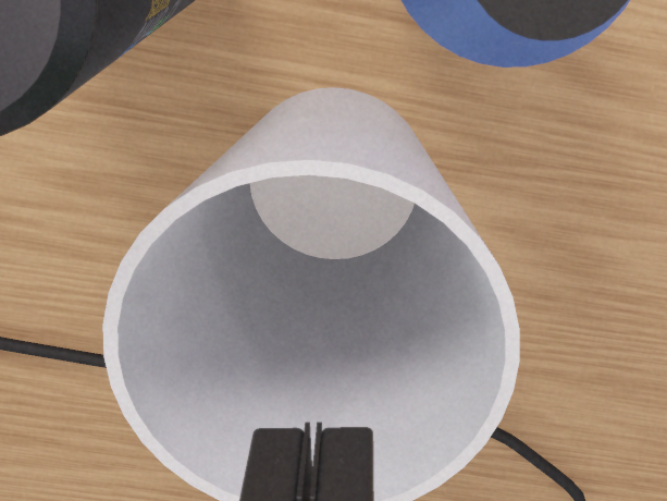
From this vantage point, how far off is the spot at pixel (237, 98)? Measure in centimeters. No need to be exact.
27 centimetres
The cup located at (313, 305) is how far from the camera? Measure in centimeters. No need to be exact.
27 centimetres
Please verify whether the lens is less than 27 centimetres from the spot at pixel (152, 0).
yes
